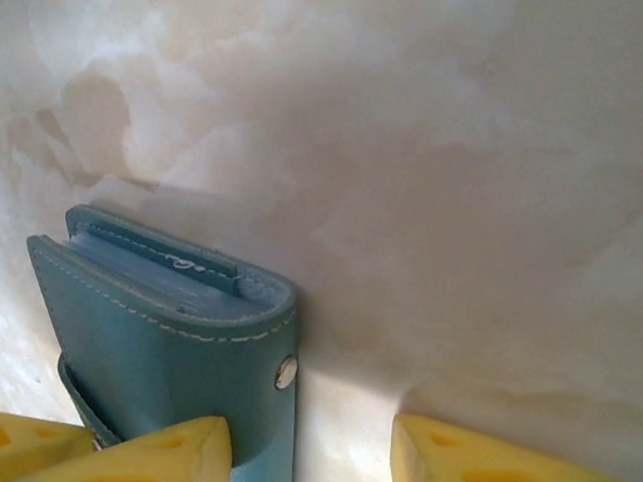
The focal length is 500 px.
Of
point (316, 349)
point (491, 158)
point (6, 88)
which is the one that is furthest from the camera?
point (6, 88)

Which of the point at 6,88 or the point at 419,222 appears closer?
the point at 419,222

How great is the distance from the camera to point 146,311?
0.281 ft

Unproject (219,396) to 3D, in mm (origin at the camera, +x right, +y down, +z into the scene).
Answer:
(-18, 28, 87)

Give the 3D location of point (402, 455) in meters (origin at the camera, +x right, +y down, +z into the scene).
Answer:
(0.014, 0.036, 0.082)

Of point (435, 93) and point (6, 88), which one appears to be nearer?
point (435, 93)

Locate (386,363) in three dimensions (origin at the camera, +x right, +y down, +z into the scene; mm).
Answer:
(12, 22, 89)

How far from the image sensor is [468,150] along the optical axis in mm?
68

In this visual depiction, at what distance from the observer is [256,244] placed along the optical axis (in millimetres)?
97

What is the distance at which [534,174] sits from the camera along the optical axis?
2.52 inches

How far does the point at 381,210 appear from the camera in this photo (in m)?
0.078

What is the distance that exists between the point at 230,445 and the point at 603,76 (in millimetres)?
84

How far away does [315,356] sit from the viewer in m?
0.098

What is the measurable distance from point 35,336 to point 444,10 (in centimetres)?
18.2

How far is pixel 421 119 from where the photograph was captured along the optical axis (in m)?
0.070

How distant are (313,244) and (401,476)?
0.043 m

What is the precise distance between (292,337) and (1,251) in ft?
0.439

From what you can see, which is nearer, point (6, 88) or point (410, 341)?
point (410, 341)

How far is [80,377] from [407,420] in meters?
0.085

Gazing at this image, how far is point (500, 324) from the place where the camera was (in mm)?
74

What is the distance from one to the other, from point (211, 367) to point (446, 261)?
43 mm

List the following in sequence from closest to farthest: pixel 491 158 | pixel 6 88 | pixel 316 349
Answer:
pixel 491 158 → pixel 316 349 → pixel 6 88

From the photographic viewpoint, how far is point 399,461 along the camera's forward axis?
8.5cm
